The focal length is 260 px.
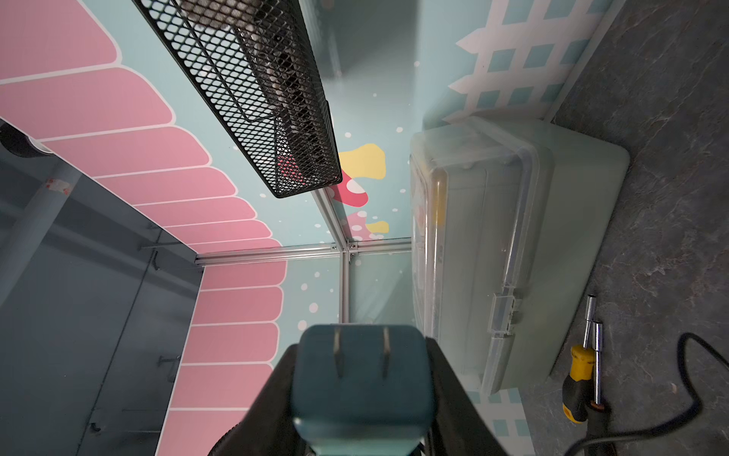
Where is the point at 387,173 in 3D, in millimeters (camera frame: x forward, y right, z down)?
(579, 67, -100)

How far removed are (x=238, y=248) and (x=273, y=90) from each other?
79.2 centimetres

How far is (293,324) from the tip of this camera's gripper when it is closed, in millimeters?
769

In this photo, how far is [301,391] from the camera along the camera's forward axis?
0.07m

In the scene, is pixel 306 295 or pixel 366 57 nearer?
pixel 366 57

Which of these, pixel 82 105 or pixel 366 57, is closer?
pixel 366 57

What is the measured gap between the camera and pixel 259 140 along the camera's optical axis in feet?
0.80

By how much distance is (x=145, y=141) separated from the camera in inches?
19.48

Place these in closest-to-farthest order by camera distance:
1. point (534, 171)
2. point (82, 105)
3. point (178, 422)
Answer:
point (534, 171)
point (82, 105)
point (178, 422)

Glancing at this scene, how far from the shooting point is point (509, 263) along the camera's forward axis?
12.77 inches

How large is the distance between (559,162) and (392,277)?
0.60 m

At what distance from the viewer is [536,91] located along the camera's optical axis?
0.41m

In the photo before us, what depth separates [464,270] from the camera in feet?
1.17

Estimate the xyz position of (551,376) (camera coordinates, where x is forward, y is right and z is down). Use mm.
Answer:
(449, 341, 255)

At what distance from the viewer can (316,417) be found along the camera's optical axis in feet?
0.23

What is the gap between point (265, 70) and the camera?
20.1 centimetres

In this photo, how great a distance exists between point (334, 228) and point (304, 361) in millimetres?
649

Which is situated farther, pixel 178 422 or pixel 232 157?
pixel 178 422

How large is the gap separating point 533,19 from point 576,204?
0.23 meters

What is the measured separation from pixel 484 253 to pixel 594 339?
0.590 ft

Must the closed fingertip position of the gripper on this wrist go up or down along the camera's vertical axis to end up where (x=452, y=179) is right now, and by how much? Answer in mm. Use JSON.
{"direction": "up", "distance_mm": 96}

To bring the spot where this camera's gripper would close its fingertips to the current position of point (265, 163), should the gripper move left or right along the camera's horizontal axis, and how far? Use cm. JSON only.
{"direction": "left", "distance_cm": 9.8}

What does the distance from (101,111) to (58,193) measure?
5.211 ft

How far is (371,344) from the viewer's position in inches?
3.12

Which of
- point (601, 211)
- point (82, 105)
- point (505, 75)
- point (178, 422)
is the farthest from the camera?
point (178, 422)

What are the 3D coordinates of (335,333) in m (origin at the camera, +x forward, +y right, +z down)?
(0.081, -0.007, 0.033)

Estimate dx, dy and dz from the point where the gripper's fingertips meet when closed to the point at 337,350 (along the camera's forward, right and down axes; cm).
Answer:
(-1.7, -0.7, -1.4)
